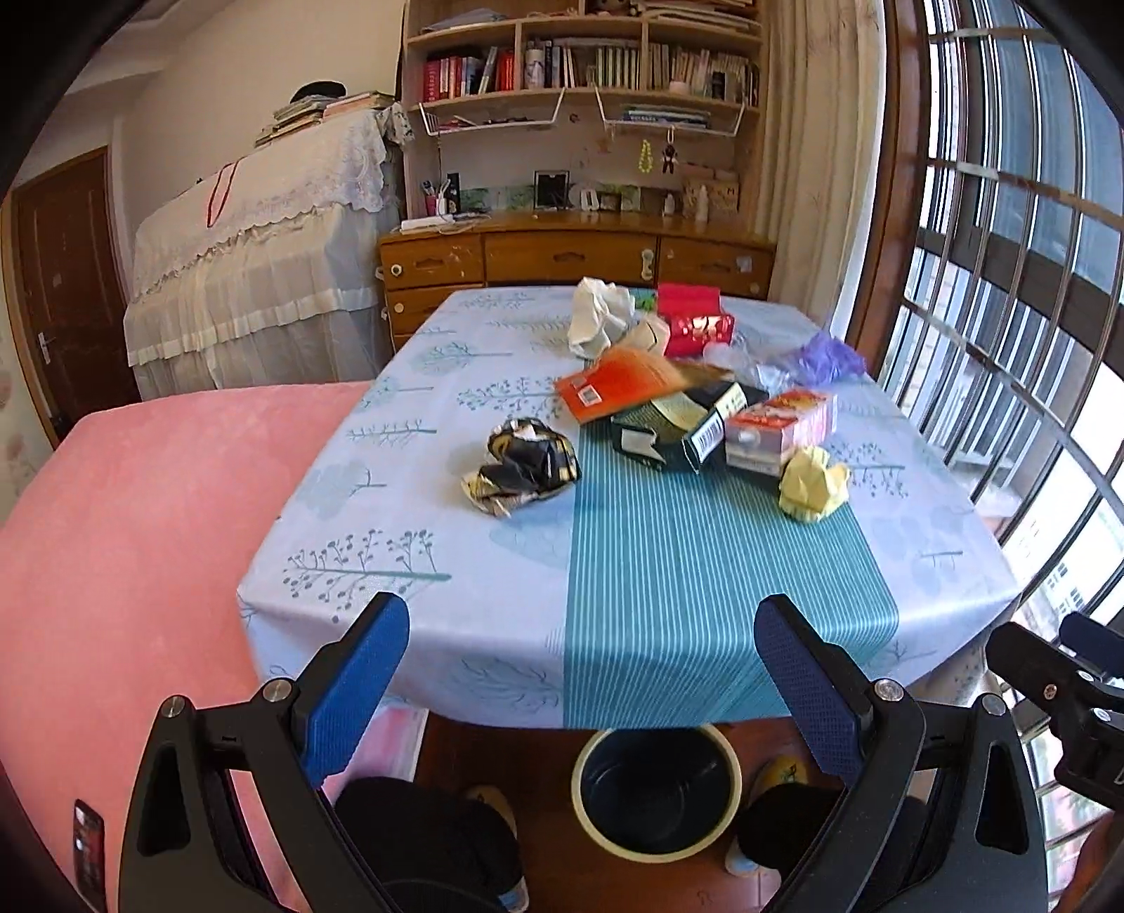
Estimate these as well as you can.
When you look at this photo, can you tell me which of the two, the pink box at [780, 425] or the orange packet at [626, 376], is positioned farther away from the camera that took it? Answer: the orange packet
How long is the crumpled black wrapper at [522, 465] from one end to the other? (in millimetres) Answer: 81mm
How far from the yellow crumpled wrapper at [813, 483] is the crumpled black wrapper at [522, 465]? (in millimetres) Answer: 199mm
Report the depth value at the round bin at [657, 791]. (in millimetres) Answer: 623mm
the table at [654, 583] vs the dark carton at [675, 428], which is further away Answer: the dark carton
